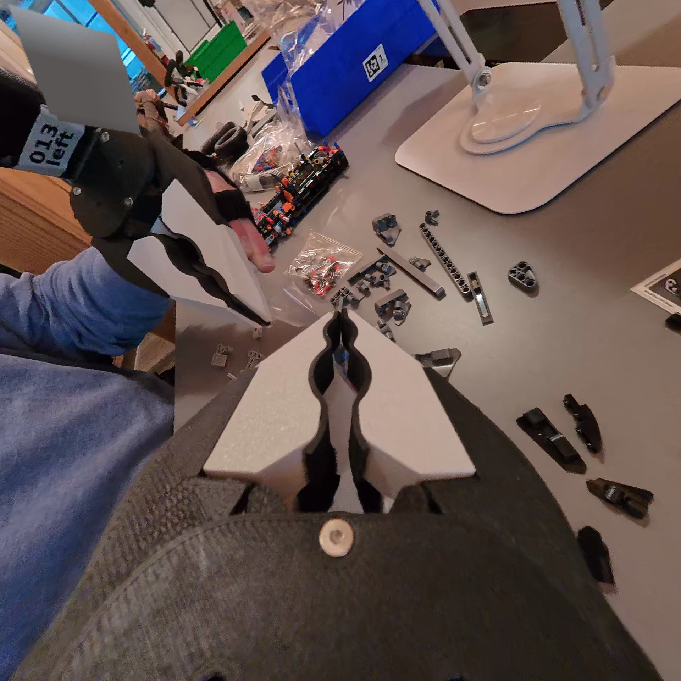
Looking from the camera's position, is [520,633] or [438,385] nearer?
[520,633]

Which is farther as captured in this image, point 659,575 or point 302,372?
point 659,575

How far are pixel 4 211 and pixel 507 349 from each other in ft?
2.96

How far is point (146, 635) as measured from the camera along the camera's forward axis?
3.9cm

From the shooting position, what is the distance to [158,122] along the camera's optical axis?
6.251 ft

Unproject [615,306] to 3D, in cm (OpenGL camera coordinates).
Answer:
(17.6, 2.2, -18.3)

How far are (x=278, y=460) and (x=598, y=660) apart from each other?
2.28 inches

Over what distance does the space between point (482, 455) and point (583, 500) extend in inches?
5.49

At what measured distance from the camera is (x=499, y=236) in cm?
25.0

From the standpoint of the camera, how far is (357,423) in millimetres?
75

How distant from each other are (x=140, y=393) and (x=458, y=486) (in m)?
0.43

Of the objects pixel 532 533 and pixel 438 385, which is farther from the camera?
pixel 438 385

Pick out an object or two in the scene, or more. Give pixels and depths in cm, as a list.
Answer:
- sticker sheet [663,291]: 17.4 cm

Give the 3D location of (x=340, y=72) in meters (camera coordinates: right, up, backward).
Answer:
(0.000, 0.440, -0.469)

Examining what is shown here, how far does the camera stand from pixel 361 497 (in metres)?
0.21

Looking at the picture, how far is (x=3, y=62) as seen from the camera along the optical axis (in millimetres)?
3228

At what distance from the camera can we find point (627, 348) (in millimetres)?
171

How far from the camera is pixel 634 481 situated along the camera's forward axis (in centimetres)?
14.5
